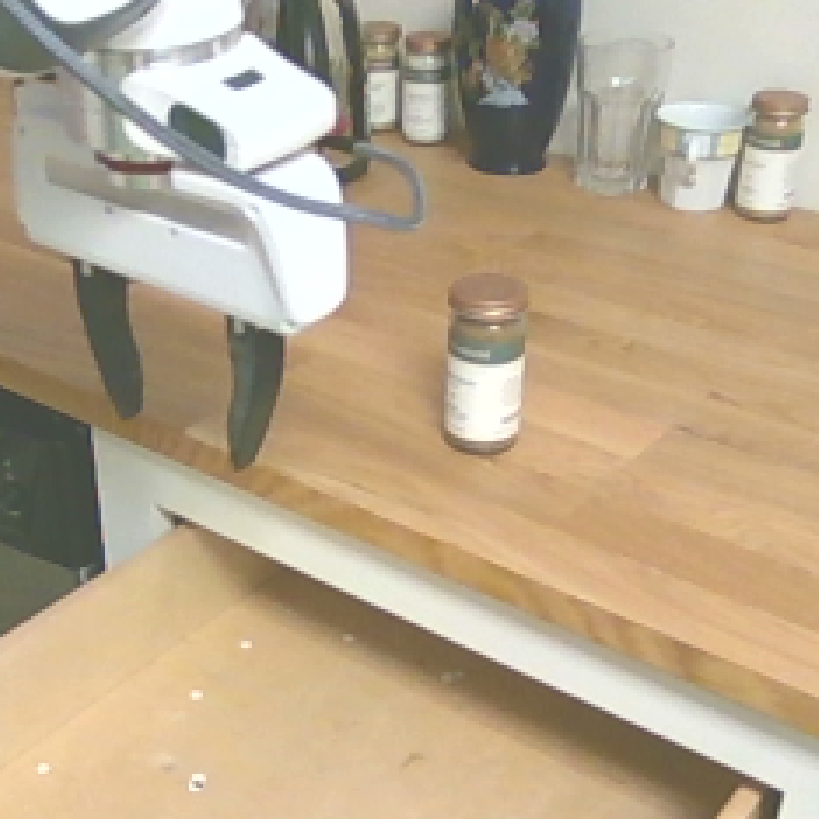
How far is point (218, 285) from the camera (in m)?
0.647
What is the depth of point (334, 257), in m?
0.621
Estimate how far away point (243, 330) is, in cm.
66.2
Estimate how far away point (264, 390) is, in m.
0.689
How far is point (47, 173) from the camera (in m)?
0.696
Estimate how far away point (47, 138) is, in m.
0.680
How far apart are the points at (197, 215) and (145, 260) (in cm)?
4.8
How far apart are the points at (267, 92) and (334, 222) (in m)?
0.064
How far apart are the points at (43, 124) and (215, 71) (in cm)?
11.9
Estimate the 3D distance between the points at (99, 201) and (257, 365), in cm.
11.3
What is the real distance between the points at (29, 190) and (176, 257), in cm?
10.6
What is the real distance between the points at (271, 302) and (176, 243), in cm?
6.1
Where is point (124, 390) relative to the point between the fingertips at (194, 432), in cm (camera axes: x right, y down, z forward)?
-3.9, -2.3, 0.6
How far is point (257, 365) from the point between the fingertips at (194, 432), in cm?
8.6
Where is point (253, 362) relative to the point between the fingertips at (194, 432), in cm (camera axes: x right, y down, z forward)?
3.4, -3.1, -7.6
